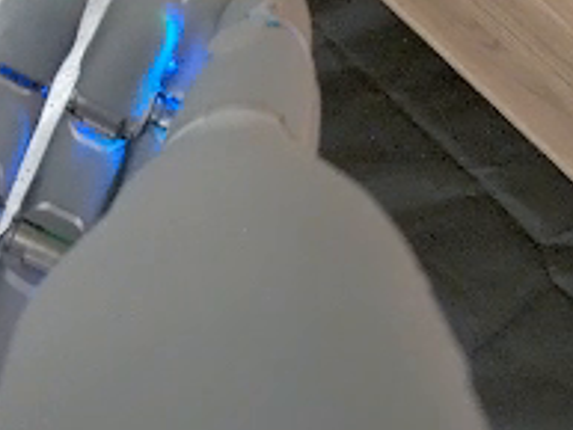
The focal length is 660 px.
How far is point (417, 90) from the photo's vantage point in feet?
2.354

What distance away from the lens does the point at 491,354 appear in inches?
27.35

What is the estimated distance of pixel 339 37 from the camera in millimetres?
722

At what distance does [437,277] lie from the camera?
700mm

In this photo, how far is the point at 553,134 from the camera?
0.659m

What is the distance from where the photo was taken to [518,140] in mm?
715

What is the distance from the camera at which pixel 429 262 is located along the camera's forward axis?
0.701 meters

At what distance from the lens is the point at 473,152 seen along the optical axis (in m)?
0.712
